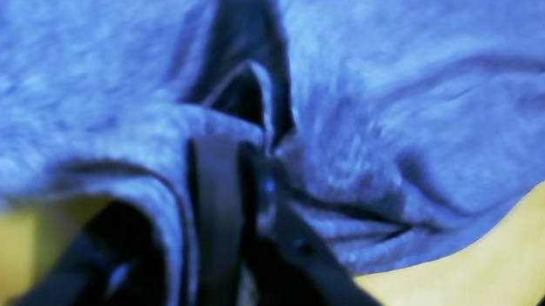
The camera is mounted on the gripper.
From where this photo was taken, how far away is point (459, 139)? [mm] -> That's 248 mm.
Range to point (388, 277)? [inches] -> Looks like 9.0 in.
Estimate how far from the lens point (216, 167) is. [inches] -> Roughly 3.9 in.
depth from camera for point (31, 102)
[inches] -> Somewhere near 4.8 in.
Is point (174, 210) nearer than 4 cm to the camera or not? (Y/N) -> N
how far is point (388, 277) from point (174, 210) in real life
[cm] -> ~15.9 cm
